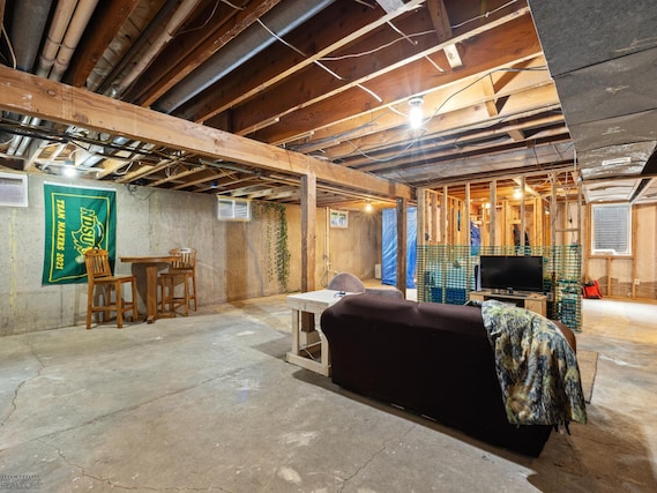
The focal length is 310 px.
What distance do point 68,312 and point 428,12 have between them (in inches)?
227

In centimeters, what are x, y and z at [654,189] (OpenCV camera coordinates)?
(489, -85, 436)

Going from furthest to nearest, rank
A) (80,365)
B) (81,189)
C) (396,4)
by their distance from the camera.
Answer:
(81,189) → (80,365) → (396,4)

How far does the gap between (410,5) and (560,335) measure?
5.73 ft

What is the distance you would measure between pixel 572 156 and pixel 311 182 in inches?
126

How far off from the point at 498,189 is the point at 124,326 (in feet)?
22.7

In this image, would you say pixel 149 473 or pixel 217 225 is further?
pixel 217 225

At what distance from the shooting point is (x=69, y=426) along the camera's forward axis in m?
2.05

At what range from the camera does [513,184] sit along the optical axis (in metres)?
5.51

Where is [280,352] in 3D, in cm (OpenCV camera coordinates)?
(-52, 115, 336)

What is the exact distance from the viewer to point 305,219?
366cm

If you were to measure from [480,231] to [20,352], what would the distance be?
8.44 m

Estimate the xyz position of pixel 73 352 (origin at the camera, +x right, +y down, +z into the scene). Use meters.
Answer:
(-2.75, 1.15, 3.47)

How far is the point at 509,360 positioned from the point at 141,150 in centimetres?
389

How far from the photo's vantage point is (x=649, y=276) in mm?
6092

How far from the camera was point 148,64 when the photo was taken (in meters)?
1.94

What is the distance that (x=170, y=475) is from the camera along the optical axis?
5.21ft

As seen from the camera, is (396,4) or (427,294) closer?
(396,4)

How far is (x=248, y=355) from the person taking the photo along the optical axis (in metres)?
3.31

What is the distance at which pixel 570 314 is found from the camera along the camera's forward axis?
411 cm

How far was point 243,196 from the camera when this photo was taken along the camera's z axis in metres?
6.78

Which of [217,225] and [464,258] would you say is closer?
[464,258]

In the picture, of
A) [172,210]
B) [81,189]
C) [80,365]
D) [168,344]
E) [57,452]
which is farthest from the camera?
[172,210]
